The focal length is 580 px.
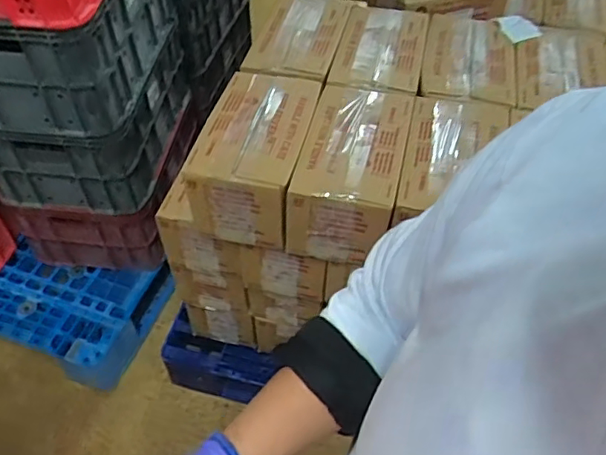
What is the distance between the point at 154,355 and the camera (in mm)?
1537

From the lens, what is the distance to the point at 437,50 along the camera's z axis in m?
1.133

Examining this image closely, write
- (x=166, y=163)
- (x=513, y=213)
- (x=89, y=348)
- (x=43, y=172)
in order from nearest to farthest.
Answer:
1. (x=513, y=213)
2. (x=43, y=172)
3. (x=89, y=348)
4. (x=166, y=163)

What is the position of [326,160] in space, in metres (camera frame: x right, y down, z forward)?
(0.037, -0.106, 0.925)

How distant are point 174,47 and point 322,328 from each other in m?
1.199

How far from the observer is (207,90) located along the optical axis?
1.719 metres

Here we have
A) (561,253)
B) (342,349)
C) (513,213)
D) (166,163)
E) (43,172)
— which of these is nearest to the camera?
(561,253)

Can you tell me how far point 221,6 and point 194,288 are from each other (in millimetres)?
894

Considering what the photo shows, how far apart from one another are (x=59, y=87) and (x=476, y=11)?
924 mm

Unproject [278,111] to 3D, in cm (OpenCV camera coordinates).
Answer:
(-4.1, -19.8, 98.7)

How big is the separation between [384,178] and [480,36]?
1.572 ft

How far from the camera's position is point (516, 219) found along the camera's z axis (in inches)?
9.45

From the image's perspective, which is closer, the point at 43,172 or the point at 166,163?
the point at 43,172

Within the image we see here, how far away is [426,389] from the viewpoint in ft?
0.863

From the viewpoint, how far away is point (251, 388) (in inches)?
53.99

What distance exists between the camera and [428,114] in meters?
1.018

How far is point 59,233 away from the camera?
1.392 metres

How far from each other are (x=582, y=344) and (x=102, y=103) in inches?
41.42

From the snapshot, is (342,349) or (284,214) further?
(284,214)

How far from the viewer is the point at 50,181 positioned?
1243 mm

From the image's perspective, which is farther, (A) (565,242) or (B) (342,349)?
(B) (342,349)

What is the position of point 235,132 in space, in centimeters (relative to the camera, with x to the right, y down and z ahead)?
(-11.4, -15.9, 97.7)

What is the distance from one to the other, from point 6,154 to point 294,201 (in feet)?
2.205
